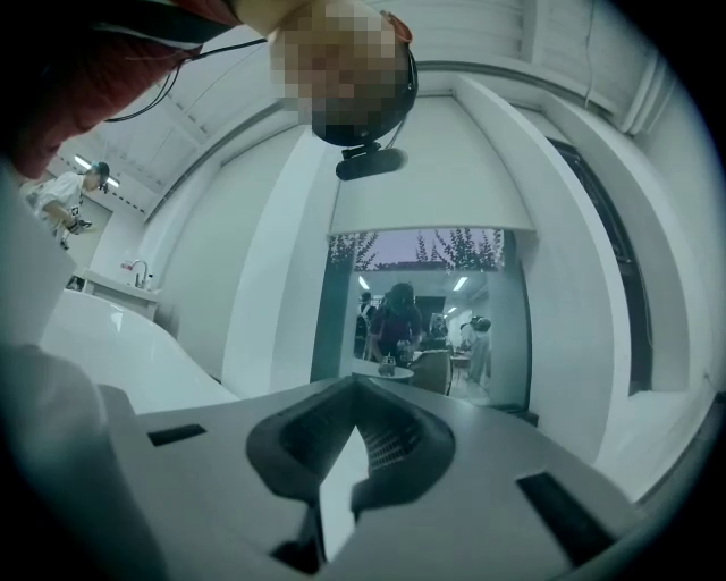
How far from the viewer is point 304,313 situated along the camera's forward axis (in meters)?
0.528

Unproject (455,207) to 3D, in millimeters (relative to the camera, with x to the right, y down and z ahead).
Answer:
(329, -302, 527)

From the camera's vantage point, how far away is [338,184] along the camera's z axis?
686 mm

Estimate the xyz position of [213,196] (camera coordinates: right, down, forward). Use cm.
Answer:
(-139.8, -90.1, 118.9)

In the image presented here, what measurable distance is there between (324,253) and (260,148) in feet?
5.564

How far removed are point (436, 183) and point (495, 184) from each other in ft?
0.827

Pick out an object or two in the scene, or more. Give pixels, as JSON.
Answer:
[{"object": "doorway", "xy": [413, 325]}]

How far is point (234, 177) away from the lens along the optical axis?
118.1cm

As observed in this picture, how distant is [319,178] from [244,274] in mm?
421

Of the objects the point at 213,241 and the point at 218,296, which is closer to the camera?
the point at 218,296

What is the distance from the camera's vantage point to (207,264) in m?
0.873

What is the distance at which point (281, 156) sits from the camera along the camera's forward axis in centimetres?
105.3

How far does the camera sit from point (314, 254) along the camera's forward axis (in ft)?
1.837

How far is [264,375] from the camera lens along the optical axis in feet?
1.229

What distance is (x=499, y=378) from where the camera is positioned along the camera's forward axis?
64.2cm

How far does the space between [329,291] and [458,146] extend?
982 millimetres

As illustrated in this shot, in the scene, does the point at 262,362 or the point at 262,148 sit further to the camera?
the point at 262,148

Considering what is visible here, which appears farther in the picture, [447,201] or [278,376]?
[447,201]
